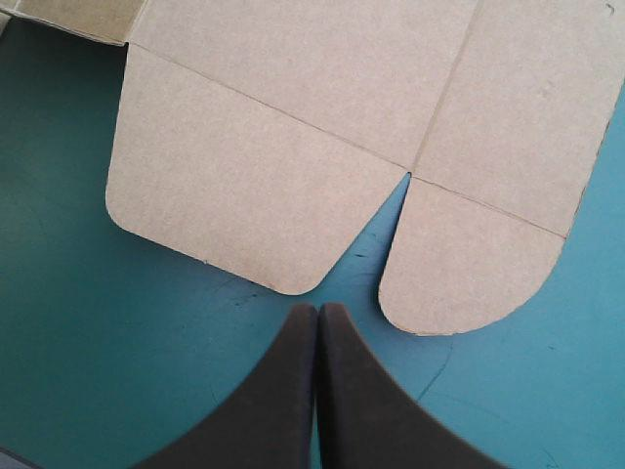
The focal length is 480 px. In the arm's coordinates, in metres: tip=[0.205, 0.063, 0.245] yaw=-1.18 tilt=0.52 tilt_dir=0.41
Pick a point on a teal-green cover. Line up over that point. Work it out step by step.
Teal-green cover: pixel (117, 371)
Spot straight below the gripper: (314, 311)
Offset right in the picture ≈ -0.114 m
Offset up in the picture ≈ -0.037 m
Picture right, in the arm's axes = (cos(yaw), sin(yaw)) = (cos(-1.18), sin(-1.18)) = (0.381, -0.925)
Picture up, in the arm's axes = (-sin(yaw), cos(yaw)) = (0.925, 0.381)
Move = offset right · picture right + offset up · picture up = -0.114 · (0.381, -0.925) + (-0.037) · (0.925, 0.381) = (-0.078, 0.091) m
Target = tip + move = (0.205, 0.063) + (-0.078, 0.091) = (0.127, 0.154) m
Length of the move = √((-0.078)² + 0.091²) = 0.120 m
Lined up to begin with (within 0.02 m)? 0.120 ≥ 0.02, so no
